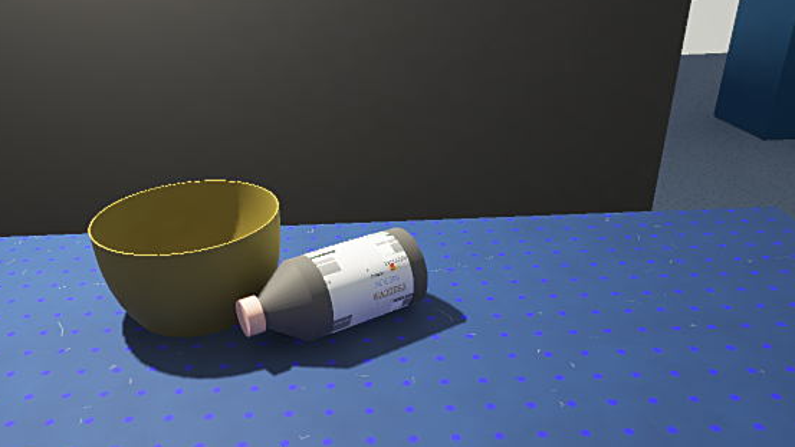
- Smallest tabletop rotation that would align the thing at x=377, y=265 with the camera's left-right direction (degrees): 34 degrees
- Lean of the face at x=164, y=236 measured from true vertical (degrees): 13 degrees
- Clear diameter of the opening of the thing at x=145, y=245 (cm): 15.9 cm
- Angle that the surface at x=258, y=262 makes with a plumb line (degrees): 5 degrees
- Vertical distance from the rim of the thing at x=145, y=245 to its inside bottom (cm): 8.7 cm
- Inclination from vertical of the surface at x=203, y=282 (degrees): 5 degrees
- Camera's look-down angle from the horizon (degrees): 25 degrees
